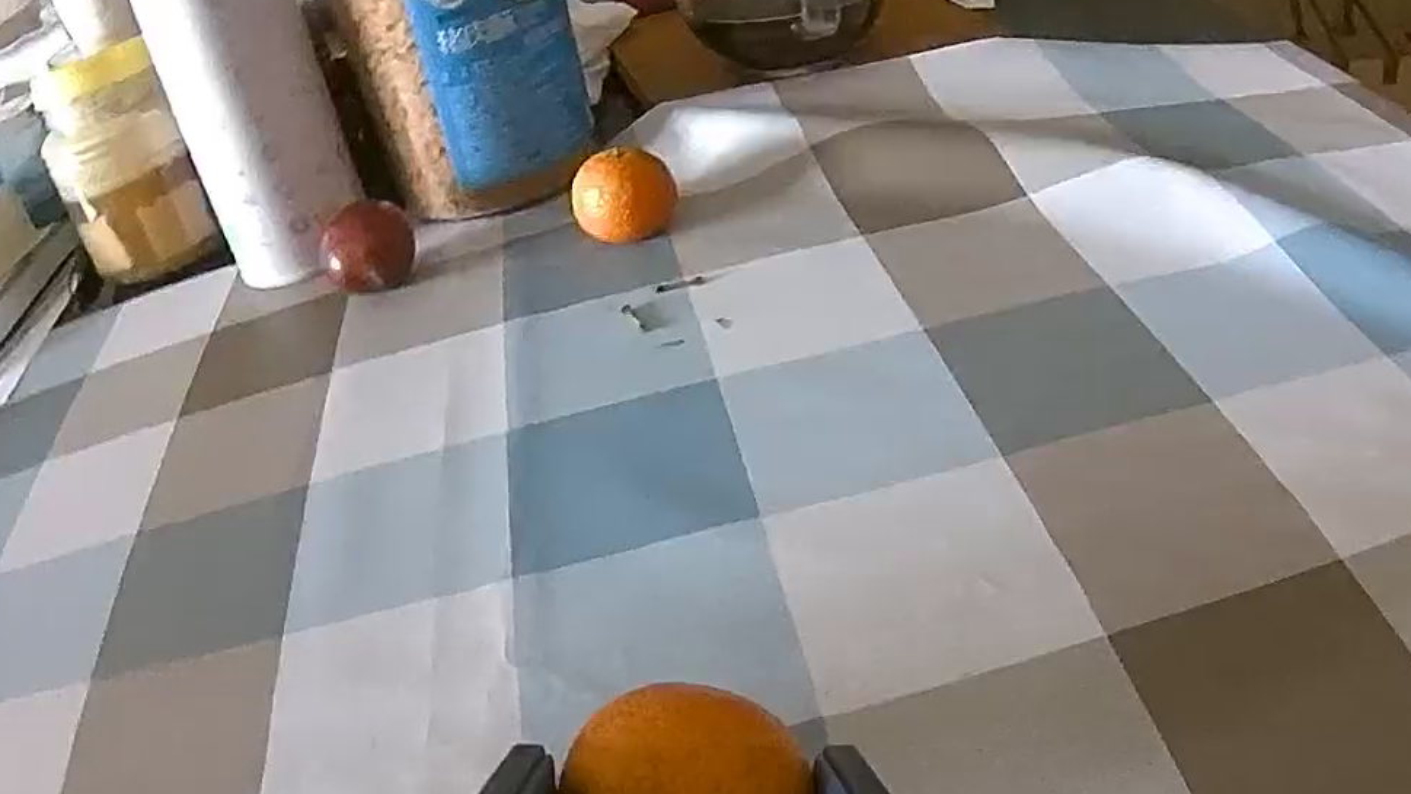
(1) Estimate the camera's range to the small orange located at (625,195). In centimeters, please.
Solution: About 37.3 cm.
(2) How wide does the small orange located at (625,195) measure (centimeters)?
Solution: Close to 3.8 cm.
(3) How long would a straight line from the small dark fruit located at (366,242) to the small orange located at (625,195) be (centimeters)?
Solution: I get 9.7 cm.
